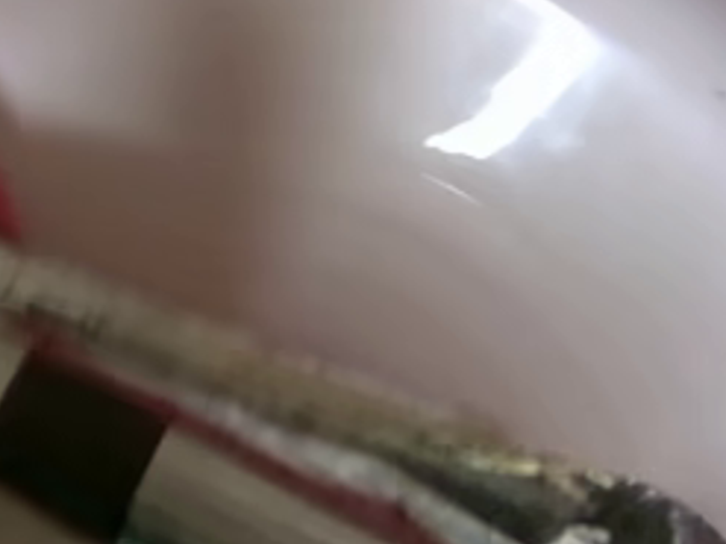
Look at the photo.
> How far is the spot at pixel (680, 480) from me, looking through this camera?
Approx. 10.8 cm
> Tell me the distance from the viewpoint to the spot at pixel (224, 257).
Approx. 10.2 cm
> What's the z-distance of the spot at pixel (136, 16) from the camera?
Approx. 9.5 cm
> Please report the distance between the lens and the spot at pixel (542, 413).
Approx. 10.6 cm
